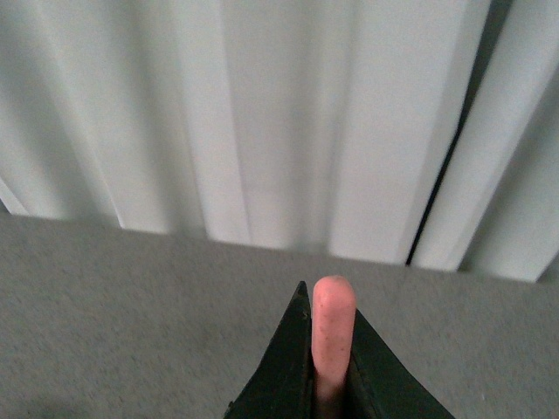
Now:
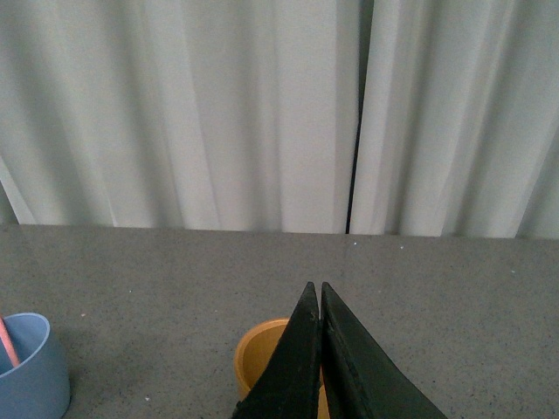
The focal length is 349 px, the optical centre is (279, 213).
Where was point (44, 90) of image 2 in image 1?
[19, 51]
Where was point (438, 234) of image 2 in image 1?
[534, 279]
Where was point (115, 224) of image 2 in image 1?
[122, 226]
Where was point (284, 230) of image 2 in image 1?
[330, 253]
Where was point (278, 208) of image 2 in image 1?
[325, 222]
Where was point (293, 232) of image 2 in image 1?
[341, 257]
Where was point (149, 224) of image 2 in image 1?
[163, 229]
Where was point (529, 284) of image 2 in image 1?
out of view
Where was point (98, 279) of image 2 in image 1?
[97, 314]
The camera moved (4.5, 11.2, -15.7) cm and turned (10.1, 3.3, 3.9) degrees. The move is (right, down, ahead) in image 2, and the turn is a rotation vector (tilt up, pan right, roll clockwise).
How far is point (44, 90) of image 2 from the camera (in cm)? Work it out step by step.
Same point in image 1: (19, 51)
Lens distortion: small
Without the rotation = (19, 51) rotated by (-10.1, -3.3, -3.9) degrees = (-5, 133)
Disparity in x = -5 − 44 = -49 px
Pixels from centre = -5 − 279 = -284 px
Depth = (focal length × move right − pixels from centre × move ahead) ÷ disparity = (349 × 4.5 − (-284) × (-15.7)) ÷ (-49) = (1570.5 − 4458.8) ÷ (-49) = -2888.3 ÷ (-49) = 58.9 cm
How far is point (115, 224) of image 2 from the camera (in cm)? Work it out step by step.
Same point in image 1: (122, 226)
Lens distortion: small
Without the rotation = (122, 226) rotated by (-10.1, -3.3, -3.9) degrees = (96, 302)
Disparity in y = 302 − 224 = 78 px
Pixels from centre = 302 − 213 = 89 px
Depth = (focal length × move down − pixels from centre × move ahead) ÷ disparity = (349 × 11.2 − 89 × (-15.7)) ÷ 78 = (3908.8 − (-1397.3)) ÷ 78 = 5306.1 ÷ 78 = 68.0 cm
